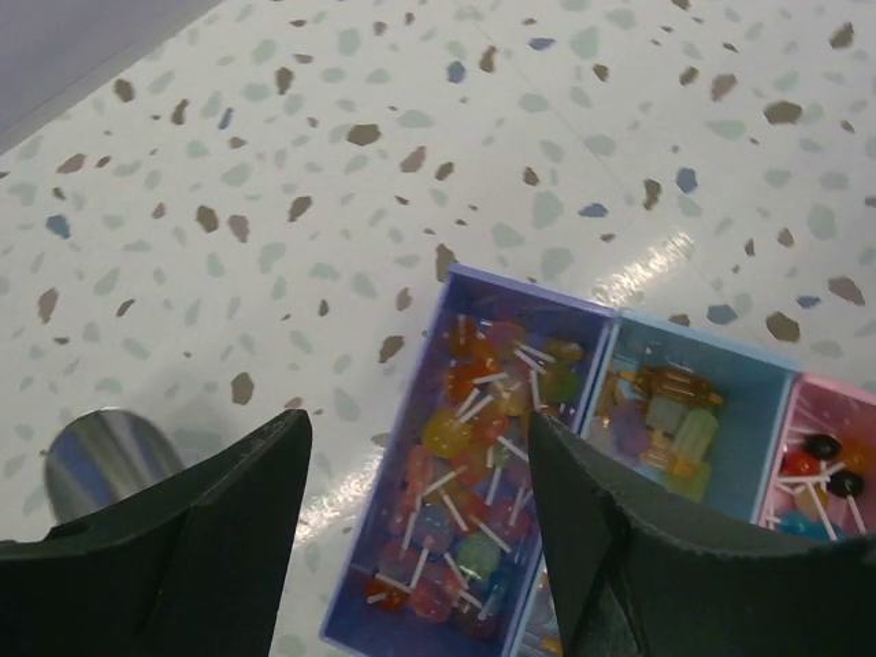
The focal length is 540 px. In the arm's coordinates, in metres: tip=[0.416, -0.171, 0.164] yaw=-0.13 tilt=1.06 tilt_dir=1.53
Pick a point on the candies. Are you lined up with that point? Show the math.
Candies: pixel (459, 471)
Spot straight below the gripper: (462, 434)
Offset right in the image ≈ -0.003 m
Offset up in the image ≈ -0.018 m
Image right, in the arm's axes = (cos(yaw), sin(yaw)) = (cos(-0.13), sin(-0.13)) = (0.992, -0.130)
Image up, in the arm's axes = (-sin(yaw), cos(yaw)) = (0.130, 0.992)
Move = offset right · image right + offset up · image up = -0.003 · (0.992, -0.130) + (-0.018) · (0.130, 0.992) = (-0.005, -0.017) m
New position = tip + move = (0.416, -0.171) + (-0.005, -0.017) = (0.411, -0.188) m
Length of the move = √((-0.005)² + (-0.017)²) = 0.018 m
Lined up (within 0.02 m)? 0.018 < 0.02, so yes
